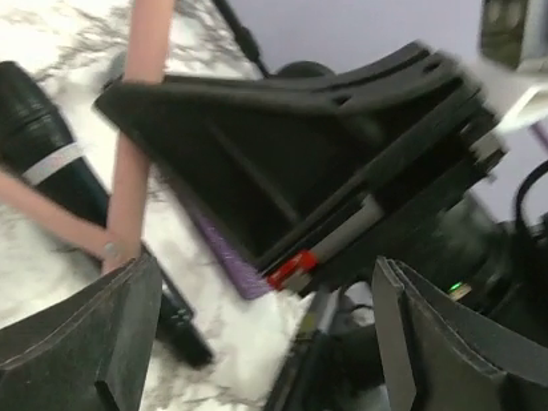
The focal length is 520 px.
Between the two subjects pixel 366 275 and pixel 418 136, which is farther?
pixel 366 275

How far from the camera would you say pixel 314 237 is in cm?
18.2

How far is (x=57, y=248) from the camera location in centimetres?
33.3

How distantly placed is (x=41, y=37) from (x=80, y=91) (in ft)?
0.161

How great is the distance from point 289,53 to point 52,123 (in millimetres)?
495

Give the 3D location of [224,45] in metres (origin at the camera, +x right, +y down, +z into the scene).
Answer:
(-0.067, -0.214, 0.701)

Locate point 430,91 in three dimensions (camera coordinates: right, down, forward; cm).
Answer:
(5.0, -3.7, 16.5)

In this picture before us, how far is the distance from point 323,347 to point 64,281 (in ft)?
0.949

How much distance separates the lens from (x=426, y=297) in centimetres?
10.9

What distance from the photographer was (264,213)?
0.620 ft

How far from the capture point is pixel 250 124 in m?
0.180

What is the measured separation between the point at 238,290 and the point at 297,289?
0.285 m

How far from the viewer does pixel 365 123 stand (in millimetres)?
171

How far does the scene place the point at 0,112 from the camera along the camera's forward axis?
1.000ft

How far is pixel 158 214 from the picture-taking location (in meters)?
0.430

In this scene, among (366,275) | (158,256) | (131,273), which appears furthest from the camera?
(158,256)

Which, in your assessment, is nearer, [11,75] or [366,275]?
[366,275]

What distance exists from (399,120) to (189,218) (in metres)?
0.312

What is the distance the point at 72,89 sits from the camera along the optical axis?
0.413m

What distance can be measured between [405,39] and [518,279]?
0.565m

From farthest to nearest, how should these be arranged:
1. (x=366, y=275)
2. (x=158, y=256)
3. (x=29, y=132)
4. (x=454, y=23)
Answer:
(x=454, y=23), (x=158, y=256), (x=29, y=132), (x=366, y=275)

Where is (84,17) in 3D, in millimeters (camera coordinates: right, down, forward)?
(-170, -168, 470)

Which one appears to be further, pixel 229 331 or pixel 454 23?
pixel 454 23
